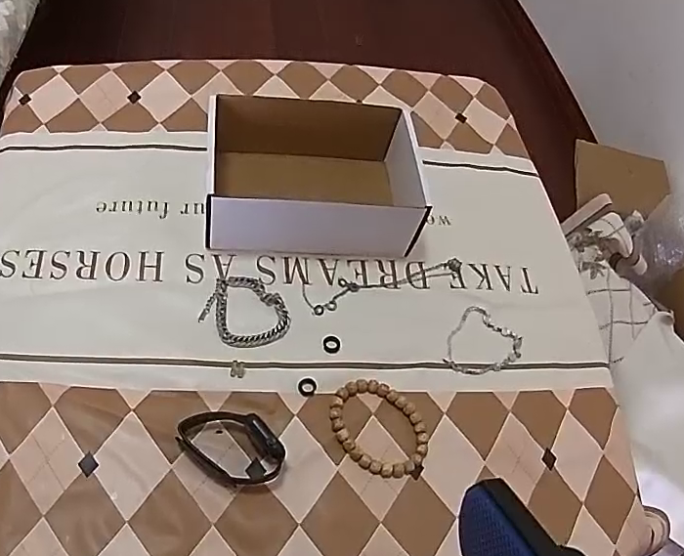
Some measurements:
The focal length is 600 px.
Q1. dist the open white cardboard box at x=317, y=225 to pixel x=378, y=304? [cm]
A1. The distance is about 8.4cm.

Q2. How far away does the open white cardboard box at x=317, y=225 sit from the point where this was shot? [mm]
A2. That's 481mm.

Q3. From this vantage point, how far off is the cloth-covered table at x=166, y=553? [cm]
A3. 36.1cm or so.

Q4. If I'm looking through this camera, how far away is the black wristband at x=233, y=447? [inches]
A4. Its depth is about 16.2in.

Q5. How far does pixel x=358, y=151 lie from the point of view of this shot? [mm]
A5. 579mm.

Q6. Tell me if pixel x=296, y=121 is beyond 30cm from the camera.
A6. yes

